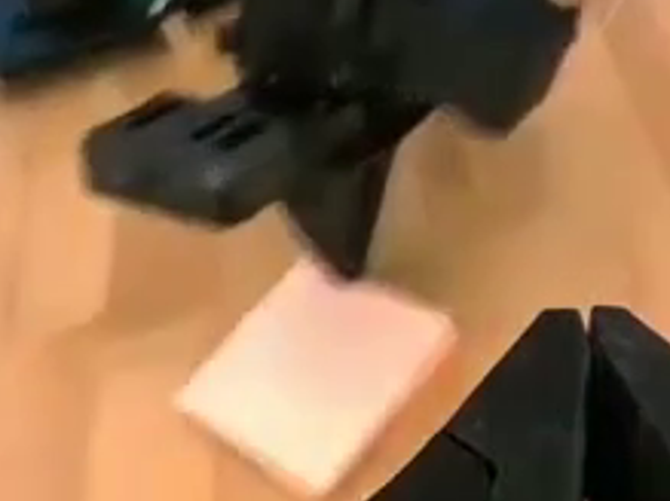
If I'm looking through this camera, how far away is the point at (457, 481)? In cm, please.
approximately 6.8cm

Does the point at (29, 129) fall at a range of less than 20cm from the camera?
no

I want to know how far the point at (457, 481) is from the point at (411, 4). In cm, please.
approximately 25.2cm

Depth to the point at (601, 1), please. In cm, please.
approximately 48.2cm

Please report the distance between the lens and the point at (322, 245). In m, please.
approximately 0.361m

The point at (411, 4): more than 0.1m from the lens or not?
yes

